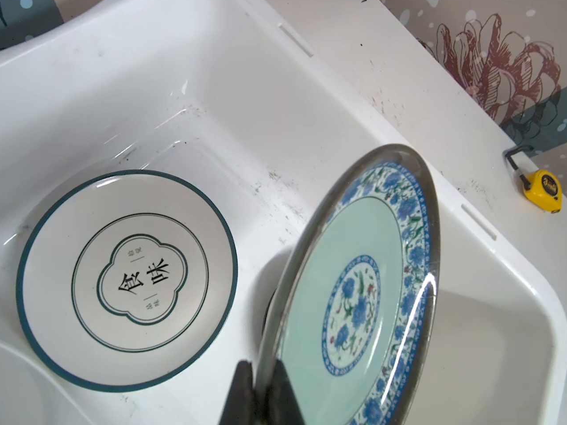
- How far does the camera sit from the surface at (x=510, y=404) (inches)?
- 9.6 inches
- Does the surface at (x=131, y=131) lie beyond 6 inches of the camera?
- yes
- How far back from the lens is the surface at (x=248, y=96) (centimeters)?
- 30.3 centimeters
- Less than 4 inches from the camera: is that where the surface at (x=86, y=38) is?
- no
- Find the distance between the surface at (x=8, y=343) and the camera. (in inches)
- 9.2 inches
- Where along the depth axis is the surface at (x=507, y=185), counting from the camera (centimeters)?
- 53.0 centimeters
